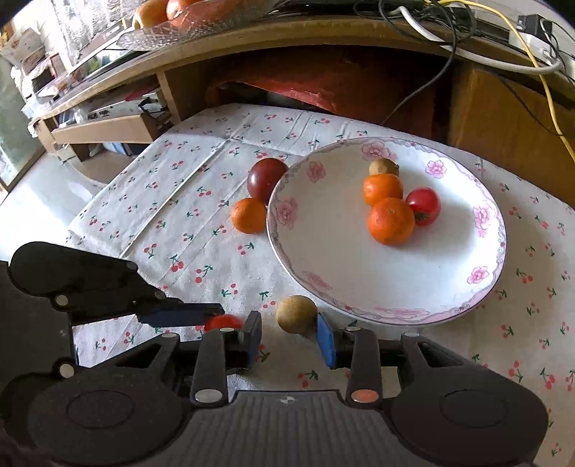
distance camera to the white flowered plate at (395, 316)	13.8 cm
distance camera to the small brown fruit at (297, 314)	15.2 cm
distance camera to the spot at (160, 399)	4.9 cm
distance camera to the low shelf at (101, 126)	38.5 cm
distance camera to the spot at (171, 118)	36.7 cm
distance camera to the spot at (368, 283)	17.4 cm
